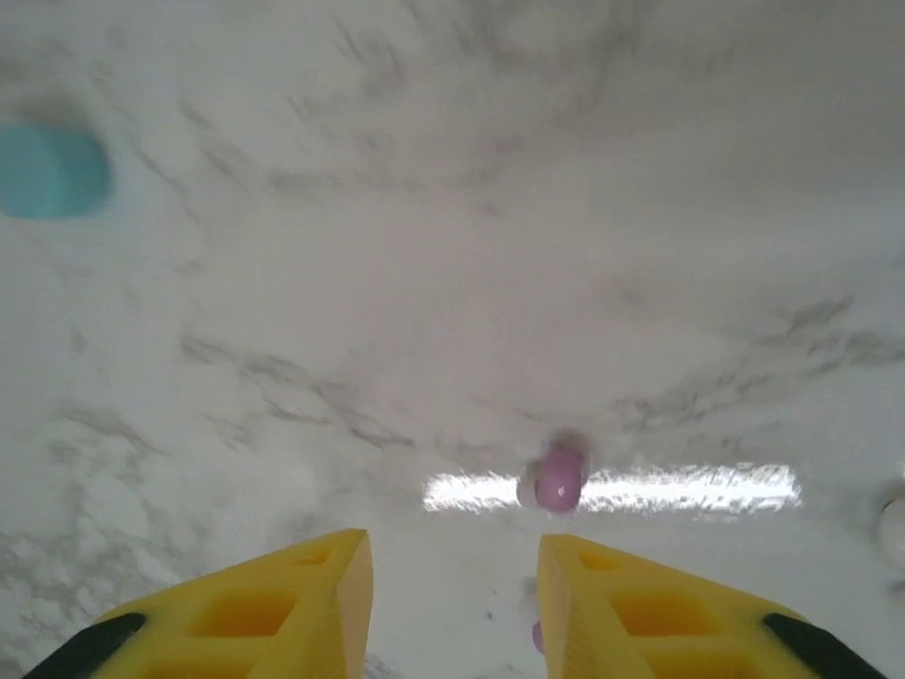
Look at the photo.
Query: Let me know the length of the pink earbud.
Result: 0.02 metres
